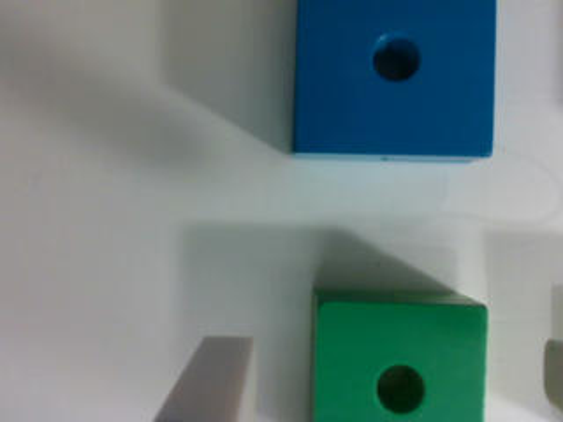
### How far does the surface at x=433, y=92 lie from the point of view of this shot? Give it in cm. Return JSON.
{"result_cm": 19.1}

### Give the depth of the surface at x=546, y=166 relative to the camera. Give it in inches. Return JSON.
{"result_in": 8.7}

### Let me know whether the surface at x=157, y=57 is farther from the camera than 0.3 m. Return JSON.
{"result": false}

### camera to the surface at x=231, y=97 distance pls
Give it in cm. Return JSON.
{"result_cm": 22.0}

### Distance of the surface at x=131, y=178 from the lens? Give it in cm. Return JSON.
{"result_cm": 22.0}

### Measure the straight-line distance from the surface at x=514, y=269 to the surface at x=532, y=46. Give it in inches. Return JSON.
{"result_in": 3.6}

